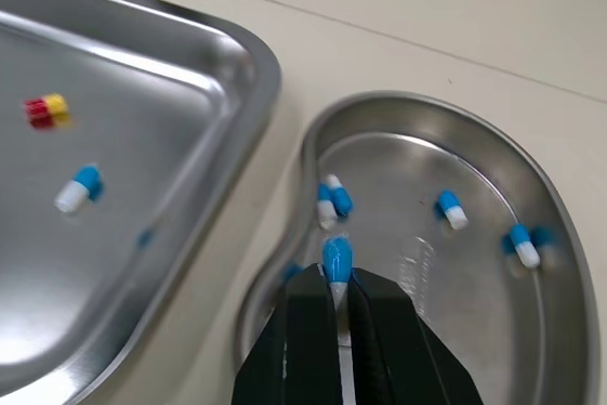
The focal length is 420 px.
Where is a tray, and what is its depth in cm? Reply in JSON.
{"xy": [520, 327], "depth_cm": 16.9}
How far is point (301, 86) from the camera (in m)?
0.23
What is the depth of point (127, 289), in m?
0.13
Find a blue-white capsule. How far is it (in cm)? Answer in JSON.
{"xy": [448, 203], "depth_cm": 19.2}
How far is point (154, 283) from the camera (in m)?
0.13
